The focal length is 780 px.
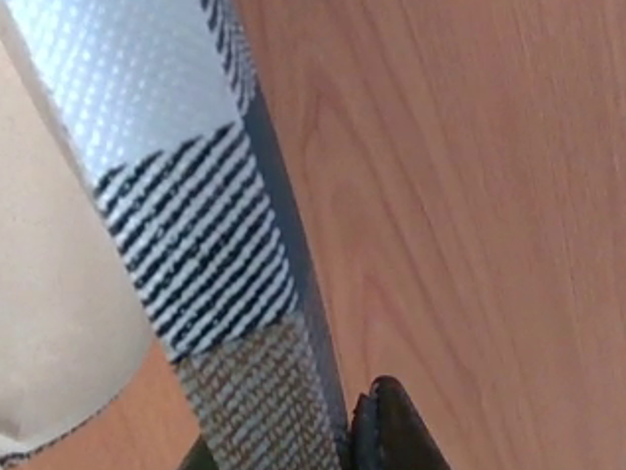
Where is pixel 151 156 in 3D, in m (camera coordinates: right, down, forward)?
(-0.011, -0.006, 0.054)

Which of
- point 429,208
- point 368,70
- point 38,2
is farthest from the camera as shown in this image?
point 429,208

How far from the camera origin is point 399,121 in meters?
0.263

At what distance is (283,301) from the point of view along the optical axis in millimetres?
62

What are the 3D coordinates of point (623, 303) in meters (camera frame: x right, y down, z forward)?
(0.138, 0.030, 0.350)

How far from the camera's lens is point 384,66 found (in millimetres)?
254

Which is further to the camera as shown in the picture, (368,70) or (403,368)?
(403,368)

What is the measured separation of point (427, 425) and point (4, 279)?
0.692 feet

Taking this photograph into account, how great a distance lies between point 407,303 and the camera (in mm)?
283

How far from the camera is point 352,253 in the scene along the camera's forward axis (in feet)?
0.871

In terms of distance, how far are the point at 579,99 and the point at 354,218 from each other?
4.48 inches

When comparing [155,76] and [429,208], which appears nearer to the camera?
[155,76]

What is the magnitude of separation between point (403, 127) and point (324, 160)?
33 millimetres

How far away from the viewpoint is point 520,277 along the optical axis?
1.022 feet

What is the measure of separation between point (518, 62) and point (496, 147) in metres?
0.033

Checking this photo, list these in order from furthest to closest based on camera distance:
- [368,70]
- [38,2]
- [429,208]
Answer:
[429,208]
[368,70]
[38,2]

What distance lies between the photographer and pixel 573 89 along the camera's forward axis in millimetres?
304

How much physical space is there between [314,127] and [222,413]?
0.185 meters

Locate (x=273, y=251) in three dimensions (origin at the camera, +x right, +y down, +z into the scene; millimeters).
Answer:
(-3, 1, 59)

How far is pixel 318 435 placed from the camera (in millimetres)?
70

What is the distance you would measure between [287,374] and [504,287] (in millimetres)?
254

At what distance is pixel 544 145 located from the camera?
302 millimetres
